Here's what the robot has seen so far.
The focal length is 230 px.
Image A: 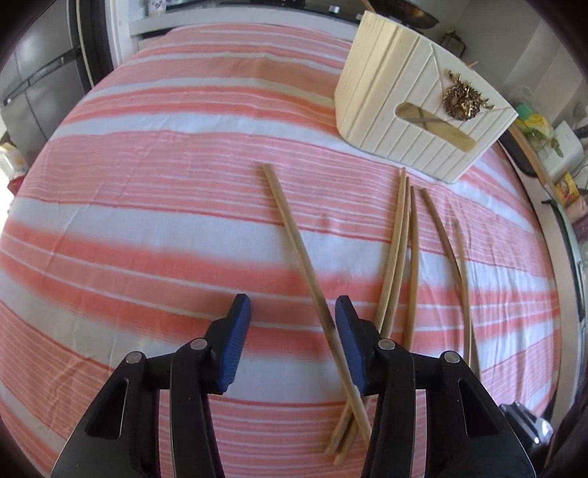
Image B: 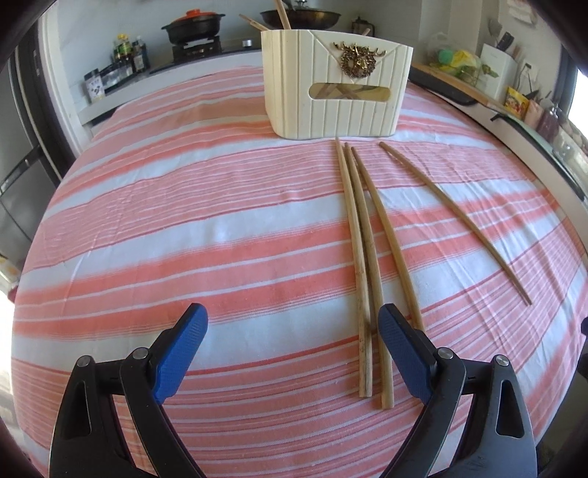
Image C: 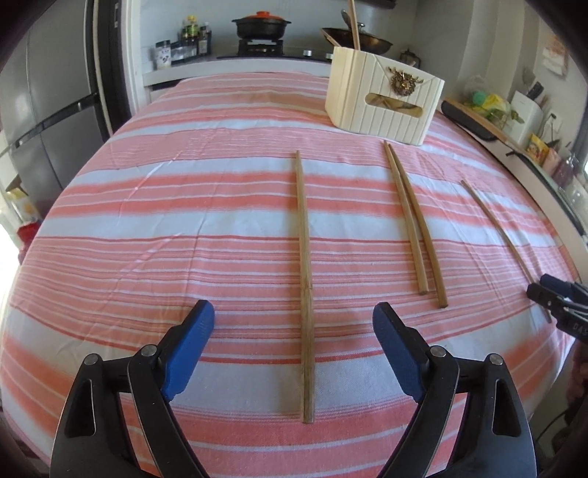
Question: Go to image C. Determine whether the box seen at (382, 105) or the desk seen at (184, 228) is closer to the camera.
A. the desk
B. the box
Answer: A.

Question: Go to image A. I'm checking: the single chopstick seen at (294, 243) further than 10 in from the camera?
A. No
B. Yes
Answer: A.

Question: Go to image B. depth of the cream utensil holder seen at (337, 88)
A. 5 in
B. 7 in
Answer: B.

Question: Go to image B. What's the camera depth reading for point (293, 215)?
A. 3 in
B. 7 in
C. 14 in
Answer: B.

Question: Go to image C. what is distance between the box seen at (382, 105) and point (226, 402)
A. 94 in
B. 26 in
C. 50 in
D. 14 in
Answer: D.

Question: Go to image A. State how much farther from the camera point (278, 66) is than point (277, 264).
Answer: 4 in

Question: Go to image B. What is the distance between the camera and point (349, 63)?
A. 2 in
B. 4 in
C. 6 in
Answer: C.

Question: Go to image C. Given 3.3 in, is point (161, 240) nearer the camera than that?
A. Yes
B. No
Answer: B.

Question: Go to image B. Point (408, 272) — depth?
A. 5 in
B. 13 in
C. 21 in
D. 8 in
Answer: A.

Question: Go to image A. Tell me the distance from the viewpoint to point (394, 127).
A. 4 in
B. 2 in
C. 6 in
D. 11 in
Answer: C.

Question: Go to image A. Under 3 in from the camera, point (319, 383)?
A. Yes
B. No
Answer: B.

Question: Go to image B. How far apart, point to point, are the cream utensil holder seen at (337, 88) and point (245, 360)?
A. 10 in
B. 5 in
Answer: A.

